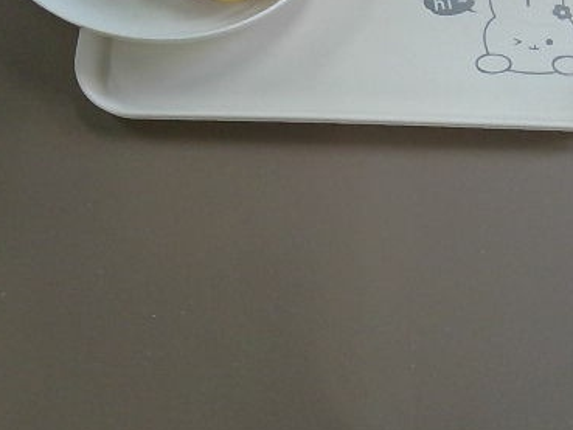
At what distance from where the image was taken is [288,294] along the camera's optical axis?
1.187 ft

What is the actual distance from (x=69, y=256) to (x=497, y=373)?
0.220 meters

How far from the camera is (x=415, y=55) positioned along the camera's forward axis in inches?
15.26

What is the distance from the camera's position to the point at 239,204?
1.232 ft

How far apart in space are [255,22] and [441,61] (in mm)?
106

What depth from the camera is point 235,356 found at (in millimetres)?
356

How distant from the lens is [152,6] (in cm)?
39.5

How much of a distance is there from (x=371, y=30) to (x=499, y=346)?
18.2 centimetres

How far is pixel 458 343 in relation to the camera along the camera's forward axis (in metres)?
0.350

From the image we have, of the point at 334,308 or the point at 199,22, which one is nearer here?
the point at 334,308

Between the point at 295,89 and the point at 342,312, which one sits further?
the point at 295,89

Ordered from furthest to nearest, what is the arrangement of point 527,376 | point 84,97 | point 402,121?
1. point 84,97
2. point 402,121
3. point 527,376

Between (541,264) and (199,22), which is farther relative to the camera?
(199,22)

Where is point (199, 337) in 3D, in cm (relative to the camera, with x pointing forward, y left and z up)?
(36.0, 4.2, -6.0)

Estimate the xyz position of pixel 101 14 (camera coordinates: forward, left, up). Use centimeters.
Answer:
(38.4, 9.9, 10.7)

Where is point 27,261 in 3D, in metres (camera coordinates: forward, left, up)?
(0.376, 0.131, -0.023)

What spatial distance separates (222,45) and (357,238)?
0.132 m

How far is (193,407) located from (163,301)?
53 millimetres

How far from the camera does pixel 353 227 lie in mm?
368

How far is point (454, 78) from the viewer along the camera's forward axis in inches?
15.05

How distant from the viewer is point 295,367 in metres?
0.353

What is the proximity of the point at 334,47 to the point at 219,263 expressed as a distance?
0.134 metres

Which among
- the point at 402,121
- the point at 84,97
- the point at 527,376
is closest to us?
the point at 527,376
